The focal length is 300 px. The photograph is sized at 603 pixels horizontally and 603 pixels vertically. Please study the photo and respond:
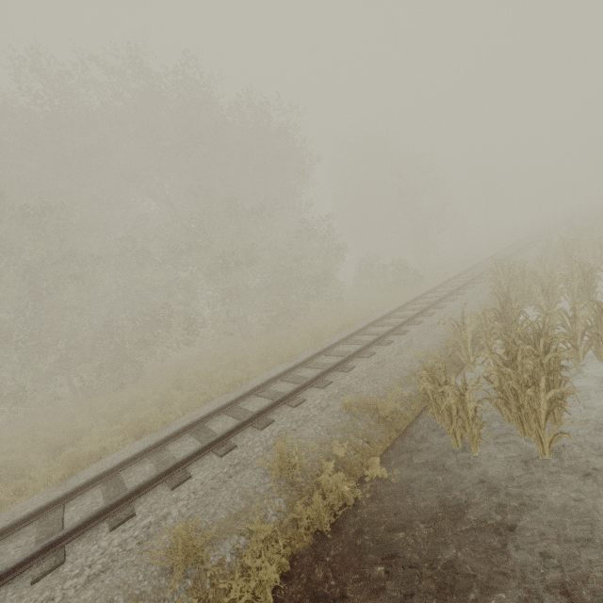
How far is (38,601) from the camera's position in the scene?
405 cm

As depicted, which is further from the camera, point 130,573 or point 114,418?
point 114,418

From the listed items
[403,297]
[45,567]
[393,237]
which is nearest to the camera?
[45,567]

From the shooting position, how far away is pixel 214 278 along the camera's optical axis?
17156 mm

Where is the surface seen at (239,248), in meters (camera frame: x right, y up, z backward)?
(-3.72, 3.21, -18.17)

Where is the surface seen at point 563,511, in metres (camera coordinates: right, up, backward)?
(3.43, -2.74, -3.94)

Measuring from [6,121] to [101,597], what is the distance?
822 inches

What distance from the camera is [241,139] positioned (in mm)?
19172

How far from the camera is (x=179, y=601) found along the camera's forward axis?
3.69 metres

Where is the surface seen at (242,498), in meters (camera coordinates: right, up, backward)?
(-0.98, -3.28, -5.01)

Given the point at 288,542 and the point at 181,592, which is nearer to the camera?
the point at 181,592

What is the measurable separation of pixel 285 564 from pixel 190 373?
1216cm

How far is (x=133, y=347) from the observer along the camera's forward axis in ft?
52.9

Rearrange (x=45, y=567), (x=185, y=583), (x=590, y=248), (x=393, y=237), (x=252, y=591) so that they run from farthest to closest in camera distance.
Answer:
(x=393, y=237)
(x=590, y=248)
(x=45, y=567)
(x=185, y=583)
(x=252, y=591)

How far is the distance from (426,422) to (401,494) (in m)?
2.03

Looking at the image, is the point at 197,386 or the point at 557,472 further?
the point at 197,386

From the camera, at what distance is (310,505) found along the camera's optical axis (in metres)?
4.55

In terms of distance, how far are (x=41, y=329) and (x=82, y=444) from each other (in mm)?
10303

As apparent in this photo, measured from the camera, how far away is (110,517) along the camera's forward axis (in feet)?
16.9

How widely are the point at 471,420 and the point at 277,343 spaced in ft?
40.4

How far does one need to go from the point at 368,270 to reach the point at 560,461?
20.7m

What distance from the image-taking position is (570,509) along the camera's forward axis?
155 inches
